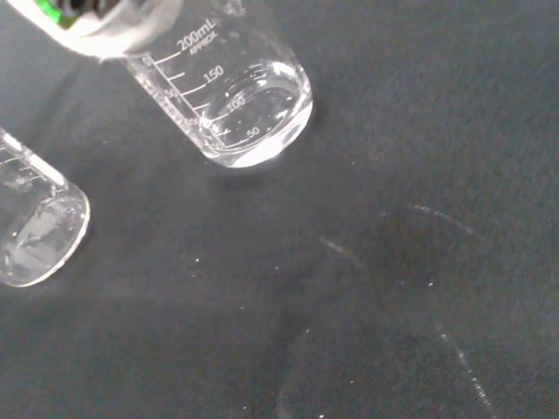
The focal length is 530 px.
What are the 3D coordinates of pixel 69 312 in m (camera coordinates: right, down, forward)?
(-0.102, 0.049, 0.257)

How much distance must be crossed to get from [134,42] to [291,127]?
0.268ft

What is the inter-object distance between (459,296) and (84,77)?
1.052 ft

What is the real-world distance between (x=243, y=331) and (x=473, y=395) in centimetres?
8.7

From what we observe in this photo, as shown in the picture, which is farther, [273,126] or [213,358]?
[273,126]

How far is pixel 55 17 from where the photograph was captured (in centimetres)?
17.1

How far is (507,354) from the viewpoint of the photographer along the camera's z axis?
16.0cm

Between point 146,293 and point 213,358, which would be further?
point 146,293

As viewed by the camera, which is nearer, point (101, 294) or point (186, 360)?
point (186, 360)

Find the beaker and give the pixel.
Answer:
(235,104)

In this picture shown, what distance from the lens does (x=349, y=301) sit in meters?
0.193

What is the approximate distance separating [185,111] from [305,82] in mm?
59

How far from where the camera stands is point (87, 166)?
32.3cm

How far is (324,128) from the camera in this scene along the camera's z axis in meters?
0.250

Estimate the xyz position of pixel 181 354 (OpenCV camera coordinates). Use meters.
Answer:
(-0.040, 0.058, 0.213)

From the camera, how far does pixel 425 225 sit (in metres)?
0.197

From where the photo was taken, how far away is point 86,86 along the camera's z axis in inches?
15.03

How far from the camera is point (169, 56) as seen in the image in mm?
211
